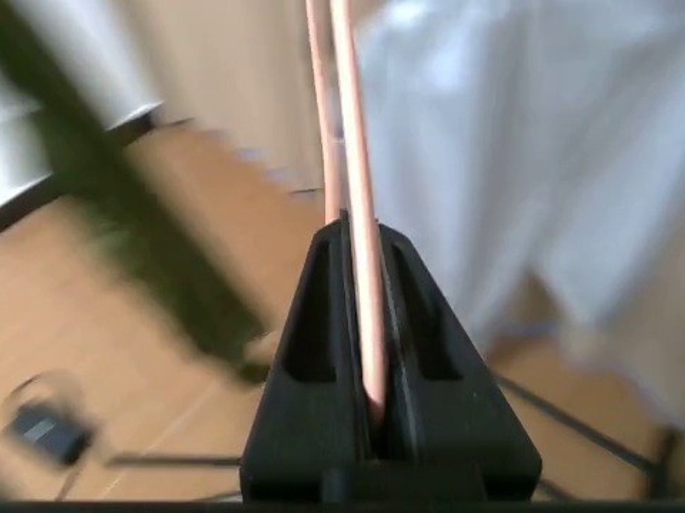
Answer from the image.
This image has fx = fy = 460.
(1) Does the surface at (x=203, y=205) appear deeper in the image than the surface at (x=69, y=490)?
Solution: yes
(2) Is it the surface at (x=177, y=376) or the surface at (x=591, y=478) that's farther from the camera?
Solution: the surface at (x=177, y=376)
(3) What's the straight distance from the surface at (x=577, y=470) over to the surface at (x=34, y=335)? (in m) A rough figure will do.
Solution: 1.5 m
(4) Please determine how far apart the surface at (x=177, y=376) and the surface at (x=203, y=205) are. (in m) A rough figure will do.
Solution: 0.6 m
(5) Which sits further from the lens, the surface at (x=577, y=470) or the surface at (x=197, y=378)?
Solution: the surface at (x=197, y=378)
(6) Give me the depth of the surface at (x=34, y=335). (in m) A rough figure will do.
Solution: 1.4 m
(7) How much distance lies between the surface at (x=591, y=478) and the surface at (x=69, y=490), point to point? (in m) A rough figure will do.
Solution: 1.2 m
